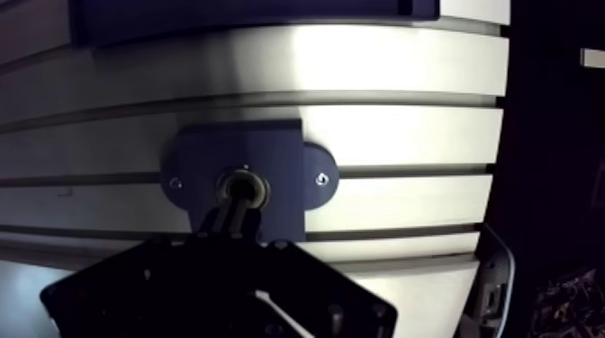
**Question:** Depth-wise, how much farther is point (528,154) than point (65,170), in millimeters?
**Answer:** 979 millimetres

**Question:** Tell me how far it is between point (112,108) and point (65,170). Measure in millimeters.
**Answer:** 70 millimetres

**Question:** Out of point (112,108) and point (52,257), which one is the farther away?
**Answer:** point (52,257)

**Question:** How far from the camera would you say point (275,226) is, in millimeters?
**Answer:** 215 millimetres

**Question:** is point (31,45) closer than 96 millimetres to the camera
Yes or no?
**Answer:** no

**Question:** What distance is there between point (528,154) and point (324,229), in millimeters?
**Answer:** 1347 millimetres

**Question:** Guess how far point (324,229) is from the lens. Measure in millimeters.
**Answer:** 244 millimetres

